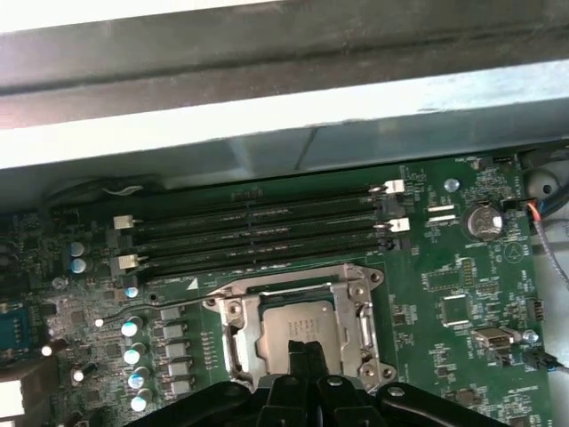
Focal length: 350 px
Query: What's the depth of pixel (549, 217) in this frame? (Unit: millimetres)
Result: 224 mm.
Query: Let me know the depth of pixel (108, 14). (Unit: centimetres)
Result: 4.8 cm.
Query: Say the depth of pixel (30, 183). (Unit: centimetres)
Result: 14.3 cm.
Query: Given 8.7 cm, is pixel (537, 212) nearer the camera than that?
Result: No.
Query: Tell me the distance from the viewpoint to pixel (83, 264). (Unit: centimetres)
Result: 18.9 cm.
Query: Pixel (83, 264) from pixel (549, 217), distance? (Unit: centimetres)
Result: 28.4 cm.
